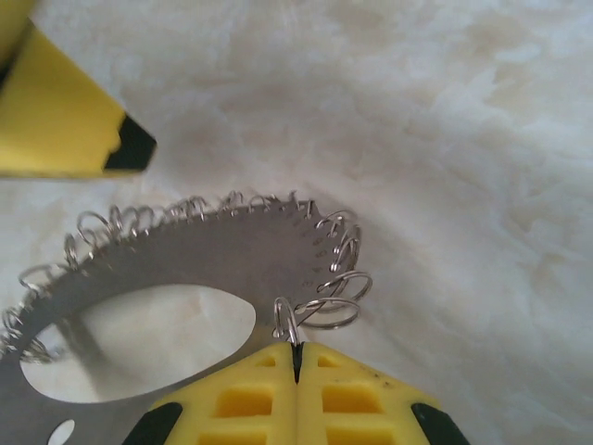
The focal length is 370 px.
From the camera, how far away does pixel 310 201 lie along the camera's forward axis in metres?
0.195

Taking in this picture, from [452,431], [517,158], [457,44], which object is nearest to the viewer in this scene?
[452,431]

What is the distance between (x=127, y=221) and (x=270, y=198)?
89mm

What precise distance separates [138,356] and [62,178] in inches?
3.54

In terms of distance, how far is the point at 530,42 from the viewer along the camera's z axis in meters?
0.230

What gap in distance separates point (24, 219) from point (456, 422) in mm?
273

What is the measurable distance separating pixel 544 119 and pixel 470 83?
0.156ft

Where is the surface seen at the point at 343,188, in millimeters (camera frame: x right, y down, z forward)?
(26, -21, 201)

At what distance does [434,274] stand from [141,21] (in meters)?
0.352

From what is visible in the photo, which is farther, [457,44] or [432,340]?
[457,44]

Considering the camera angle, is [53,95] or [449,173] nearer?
[53,95]

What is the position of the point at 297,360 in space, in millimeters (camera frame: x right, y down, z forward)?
(0, 30, 81)

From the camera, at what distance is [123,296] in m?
0.193

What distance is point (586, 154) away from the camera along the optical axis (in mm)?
182

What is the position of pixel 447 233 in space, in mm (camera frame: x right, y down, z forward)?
(73, 3, 176)

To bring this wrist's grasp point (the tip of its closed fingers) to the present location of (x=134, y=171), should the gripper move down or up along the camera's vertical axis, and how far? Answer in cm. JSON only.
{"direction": "up", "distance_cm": 5.7}

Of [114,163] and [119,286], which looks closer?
[114,163]

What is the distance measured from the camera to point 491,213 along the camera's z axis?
6.93 inches

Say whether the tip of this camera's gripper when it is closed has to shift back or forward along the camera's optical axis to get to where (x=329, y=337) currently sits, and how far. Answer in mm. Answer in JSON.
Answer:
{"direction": "forward", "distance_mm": 68}

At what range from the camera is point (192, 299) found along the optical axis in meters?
0.184

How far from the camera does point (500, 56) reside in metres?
0.228

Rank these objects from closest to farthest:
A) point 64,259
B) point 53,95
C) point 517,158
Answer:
point 53,95 → point 517,158 → point 64,259

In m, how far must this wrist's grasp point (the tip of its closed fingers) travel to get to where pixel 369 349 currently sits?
0.072

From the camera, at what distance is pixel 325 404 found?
2.77 inches

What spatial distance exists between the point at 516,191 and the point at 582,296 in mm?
56

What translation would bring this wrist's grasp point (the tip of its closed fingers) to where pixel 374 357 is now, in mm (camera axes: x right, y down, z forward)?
(32, 20, 61)

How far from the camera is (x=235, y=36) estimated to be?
0.299 meters
